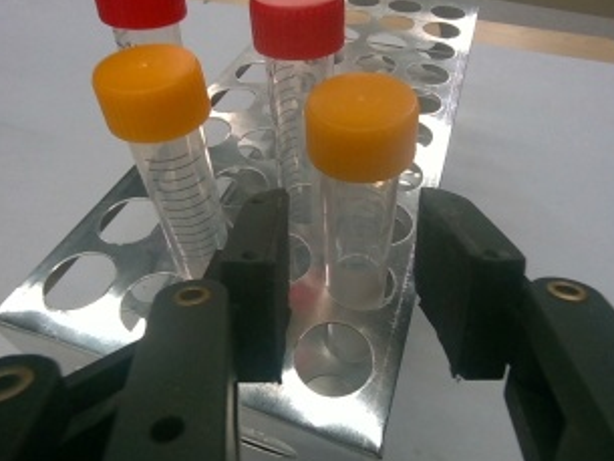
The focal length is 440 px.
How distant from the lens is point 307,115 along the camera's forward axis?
0.079m

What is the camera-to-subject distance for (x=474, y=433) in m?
0.161

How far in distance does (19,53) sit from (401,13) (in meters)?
0.305

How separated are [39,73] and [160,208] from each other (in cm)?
30.2

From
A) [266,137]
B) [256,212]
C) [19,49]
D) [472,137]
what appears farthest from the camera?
[19,49]

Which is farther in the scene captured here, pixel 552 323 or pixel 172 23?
pixel 172 23

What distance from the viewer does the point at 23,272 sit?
211 mm

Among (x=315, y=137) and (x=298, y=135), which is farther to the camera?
(x=298, y=135)

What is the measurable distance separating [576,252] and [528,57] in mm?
213

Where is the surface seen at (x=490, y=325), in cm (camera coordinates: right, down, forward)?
(3.2, 1.7, 7.6)

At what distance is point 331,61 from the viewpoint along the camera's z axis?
0.100 metres

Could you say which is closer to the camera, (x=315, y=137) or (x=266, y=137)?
(x=315, y=137)

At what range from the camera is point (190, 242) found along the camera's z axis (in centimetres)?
11.0

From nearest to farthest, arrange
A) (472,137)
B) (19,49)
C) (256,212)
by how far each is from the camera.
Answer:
(256,212) → (472,137) → (19,49)

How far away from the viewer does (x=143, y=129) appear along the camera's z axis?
0.278 feet

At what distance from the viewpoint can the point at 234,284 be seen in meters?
0.075

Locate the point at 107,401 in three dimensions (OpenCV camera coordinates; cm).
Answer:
(-3.0, 2.6, 6.7)

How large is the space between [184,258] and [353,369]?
0.166ft

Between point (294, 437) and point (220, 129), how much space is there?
11.1 centimetres

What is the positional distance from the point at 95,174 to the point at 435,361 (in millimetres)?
211

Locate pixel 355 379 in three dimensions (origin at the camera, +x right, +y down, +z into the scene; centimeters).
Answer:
(1.1, 3.4, 10.1)

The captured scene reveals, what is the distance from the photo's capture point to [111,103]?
0.270 feet

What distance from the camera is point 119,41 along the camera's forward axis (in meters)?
0.111
